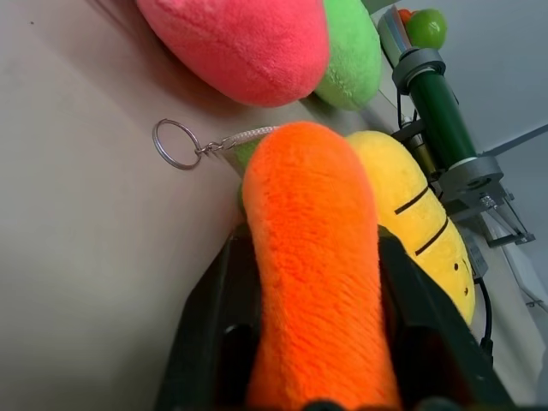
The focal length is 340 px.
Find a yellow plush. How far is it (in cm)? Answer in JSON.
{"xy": [409, 210], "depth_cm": 14.5}
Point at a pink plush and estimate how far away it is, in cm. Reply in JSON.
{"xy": [261, 50], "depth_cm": 10.8}
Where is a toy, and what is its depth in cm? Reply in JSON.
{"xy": [351, 81], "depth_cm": 20.2}
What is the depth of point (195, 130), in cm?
12.3
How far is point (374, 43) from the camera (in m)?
0.203
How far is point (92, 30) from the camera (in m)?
0.106
